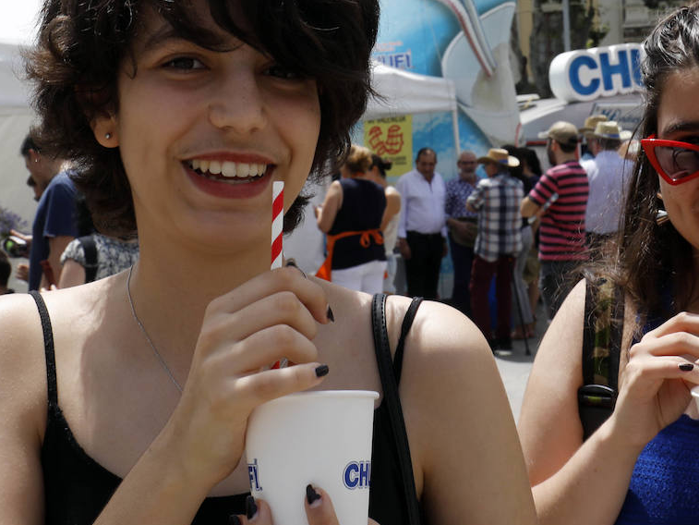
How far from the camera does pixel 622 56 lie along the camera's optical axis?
1826 centimetres

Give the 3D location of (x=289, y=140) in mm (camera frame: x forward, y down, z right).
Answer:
(1420, -160, -79)

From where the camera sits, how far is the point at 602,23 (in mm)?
44069

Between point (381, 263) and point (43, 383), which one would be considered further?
point (381, 263)

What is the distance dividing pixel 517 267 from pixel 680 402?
9.27m

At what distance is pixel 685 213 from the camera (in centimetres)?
188

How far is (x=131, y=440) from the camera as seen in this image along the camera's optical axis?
143cm

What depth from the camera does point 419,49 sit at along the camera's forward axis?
46.0 feet

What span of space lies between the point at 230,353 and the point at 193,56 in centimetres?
47

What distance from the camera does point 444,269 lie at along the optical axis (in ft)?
43.4

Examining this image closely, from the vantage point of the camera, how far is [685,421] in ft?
6.03

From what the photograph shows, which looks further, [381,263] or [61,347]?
[381,263]

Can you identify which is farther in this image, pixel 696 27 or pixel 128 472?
pixel 696 27

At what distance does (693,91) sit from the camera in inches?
73.2

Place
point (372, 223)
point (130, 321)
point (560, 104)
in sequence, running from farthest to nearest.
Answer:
1. point (560, 104)
2. point (372, 223)
3. point (130, 321)

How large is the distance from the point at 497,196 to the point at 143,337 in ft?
27.7

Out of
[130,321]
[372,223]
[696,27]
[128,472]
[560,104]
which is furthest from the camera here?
[560,104]

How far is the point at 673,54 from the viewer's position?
6.29ft

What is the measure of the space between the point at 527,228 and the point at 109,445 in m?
9.55

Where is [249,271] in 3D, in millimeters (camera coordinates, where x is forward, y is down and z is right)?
(1508, 12, -138)

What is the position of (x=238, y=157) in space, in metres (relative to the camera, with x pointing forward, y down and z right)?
(1.37, -0.13, -0.14)

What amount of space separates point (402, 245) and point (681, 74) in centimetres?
916

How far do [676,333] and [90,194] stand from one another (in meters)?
0.97
